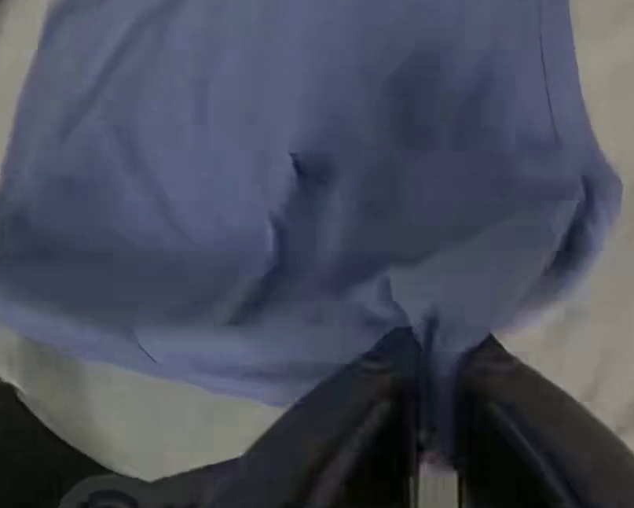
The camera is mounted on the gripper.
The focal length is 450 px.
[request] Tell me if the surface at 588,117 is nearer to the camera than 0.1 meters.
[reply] no
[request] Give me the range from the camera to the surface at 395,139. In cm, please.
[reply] around 21.9 centimeters
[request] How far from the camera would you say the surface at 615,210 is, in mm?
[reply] around 177 millimeters
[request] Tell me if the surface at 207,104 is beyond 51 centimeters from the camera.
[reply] no
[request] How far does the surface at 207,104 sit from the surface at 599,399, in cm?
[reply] around 27.4 centimeters
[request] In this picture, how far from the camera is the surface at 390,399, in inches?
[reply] around 3.3 inches
